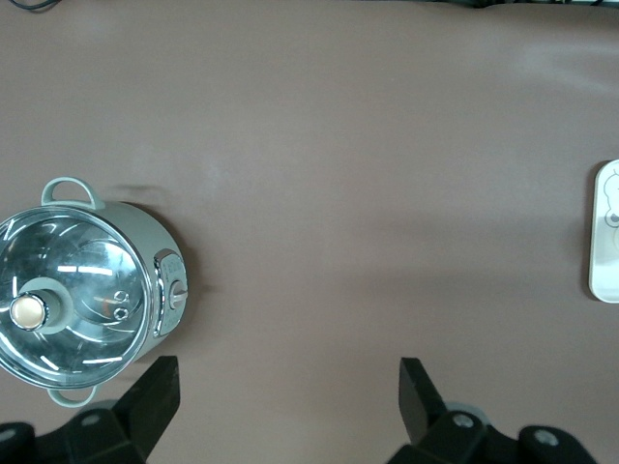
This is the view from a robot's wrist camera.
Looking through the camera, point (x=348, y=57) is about 56.6 centimeters away.
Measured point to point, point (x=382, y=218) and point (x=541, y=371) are 35.9 centimeters apart.
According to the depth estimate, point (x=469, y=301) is 59.4 centimeters from the camera.
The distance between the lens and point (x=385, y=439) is 62.0 centimeters.
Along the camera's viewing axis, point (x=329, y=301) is 60.1 centimeters out.
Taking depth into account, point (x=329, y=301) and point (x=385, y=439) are 25.3 centimeters apart.
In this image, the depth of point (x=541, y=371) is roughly 60.1 centimeters.
